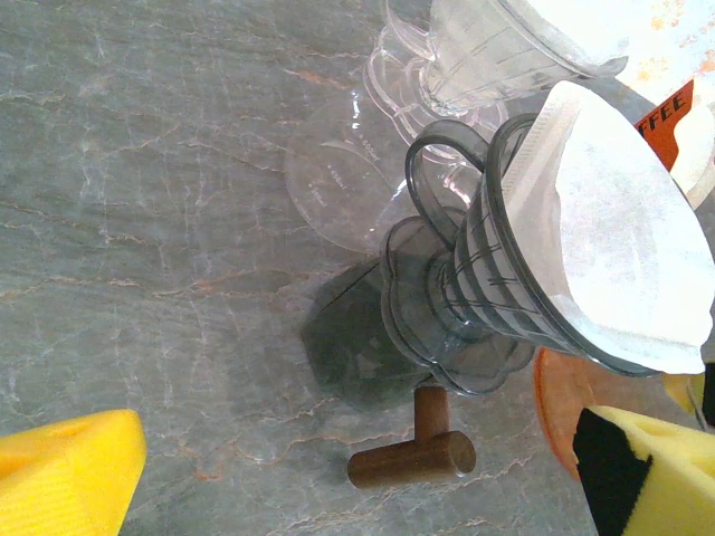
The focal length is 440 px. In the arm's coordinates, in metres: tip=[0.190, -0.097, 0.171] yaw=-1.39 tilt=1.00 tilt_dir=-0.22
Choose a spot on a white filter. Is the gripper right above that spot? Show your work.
White filter: pixel (611, 242)
Where the gripper would land: (196, 456)
Error right in the picture ~ 0.083 m
Error up in the picture ~ 0.058 m
Picture right, in the arm's axes = (cos(yaw), sin(yaw)) = (cos(-1.39), sin(-1.39)) = (0.180, -0.984)
Picture up, in the arm's axes = (-sin(yaw), cos(yaw)) = (0.984, 0.180)
Move = error right * picture right + error up * picture up = 0.083 * (0.180, -0.984) + 0.058 * (0.984, 0.180) = (0.072, -0.071) m
Goal = tip + move = (0.190, -0.097) + (0.072, -0.071) = (0.262, -0.168) m
Distance to move = sqrt(0.072**2 + (-0.071)**2) = 0.101 m
Lined up (within 0.02 m)? 0.101 >= 0.02, so no
